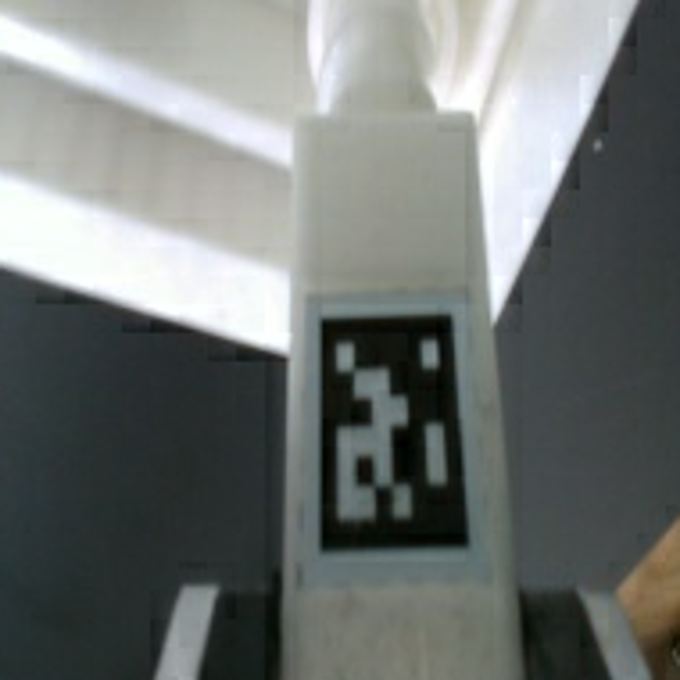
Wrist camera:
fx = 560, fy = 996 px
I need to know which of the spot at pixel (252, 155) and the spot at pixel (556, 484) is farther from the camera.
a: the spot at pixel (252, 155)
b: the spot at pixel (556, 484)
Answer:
b: the spot at pixel (556, 484)
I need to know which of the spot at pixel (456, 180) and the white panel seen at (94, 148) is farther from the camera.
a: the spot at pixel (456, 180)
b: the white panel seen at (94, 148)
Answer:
b: the white panel seen at (94, 148)
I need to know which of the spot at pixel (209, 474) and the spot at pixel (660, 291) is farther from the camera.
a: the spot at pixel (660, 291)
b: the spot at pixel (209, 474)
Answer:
b: the spot at pixel (209, 474)
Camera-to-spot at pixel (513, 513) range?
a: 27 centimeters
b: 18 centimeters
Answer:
a: 27 centimeters
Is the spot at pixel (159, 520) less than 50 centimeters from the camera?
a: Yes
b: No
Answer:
a: Yes
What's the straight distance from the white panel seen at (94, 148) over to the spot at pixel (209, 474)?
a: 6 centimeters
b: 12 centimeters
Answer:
b: 12 centimeters
